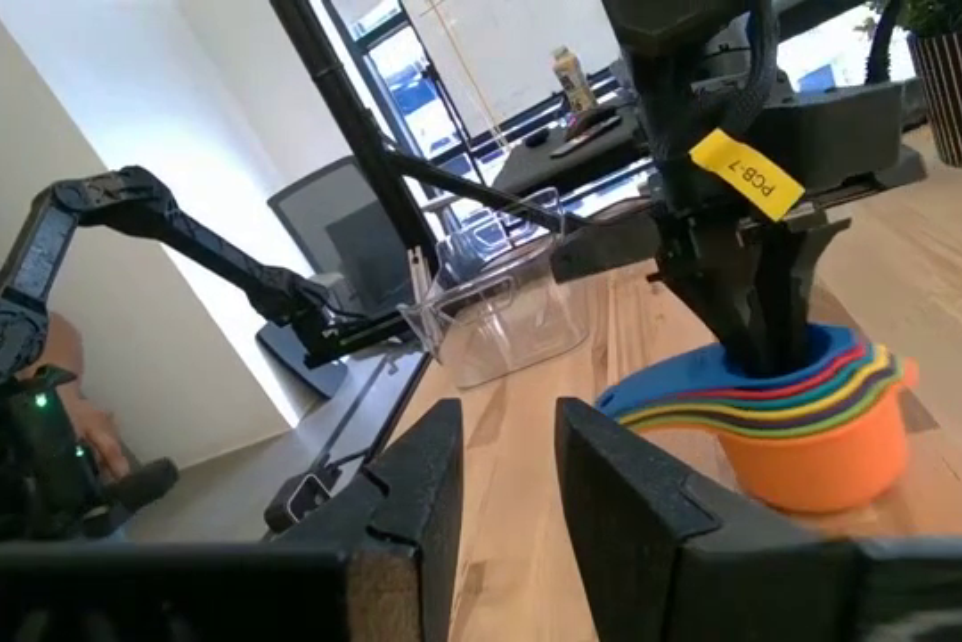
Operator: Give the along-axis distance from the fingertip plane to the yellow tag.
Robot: 14.9 cm
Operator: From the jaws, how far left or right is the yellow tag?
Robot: 10.5 cm right
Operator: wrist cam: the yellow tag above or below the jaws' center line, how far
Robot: 3.0 cm up
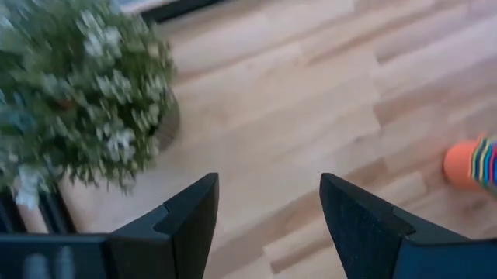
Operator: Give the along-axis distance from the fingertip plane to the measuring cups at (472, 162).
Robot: 23.0 cm
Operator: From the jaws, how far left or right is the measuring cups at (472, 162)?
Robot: 30.8 cm right
